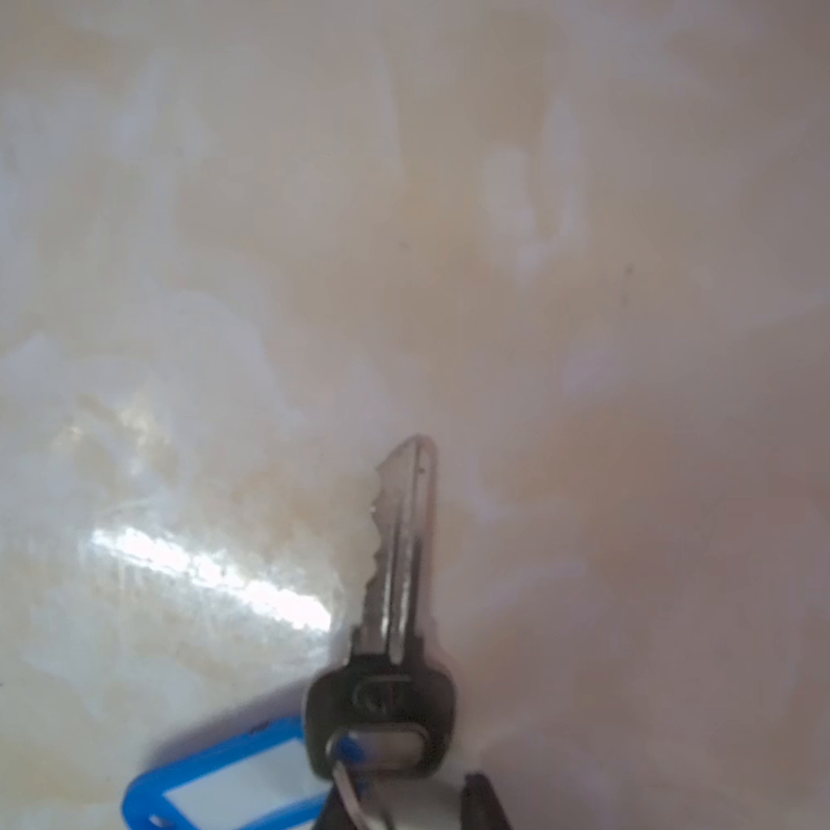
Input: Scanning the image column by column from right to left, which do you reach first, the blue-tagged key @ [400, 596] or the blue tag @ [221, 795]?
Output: the blue-tagged key
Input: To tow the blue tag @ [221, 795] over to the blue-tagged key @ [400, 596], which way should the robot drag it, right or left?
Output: right
